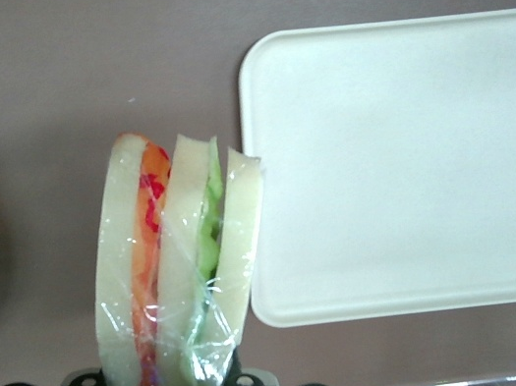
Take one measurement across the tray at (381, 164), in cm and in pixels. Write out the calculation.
Real size ≈ 27.4 cm
Edges: (377, 23), (394, 314)
Apparent size = √((394 - 377)² + (314 - 23)²) = 291 px
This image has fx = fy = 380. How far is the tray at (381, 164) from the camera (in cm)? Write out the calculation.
Depth = focal length × real size / apparent size = 380 × 27.4 / 291 = 35.8 cm
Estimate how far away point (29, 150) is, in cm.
31.3
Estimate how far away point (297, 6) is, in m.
0.28
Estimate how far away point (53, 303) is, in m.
0.37
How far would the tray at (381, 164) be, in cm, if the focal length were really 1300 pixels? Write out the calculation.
Depth = focal length × real size / apparent size = 1300 × 27.4 / 291 = 122.4 cm
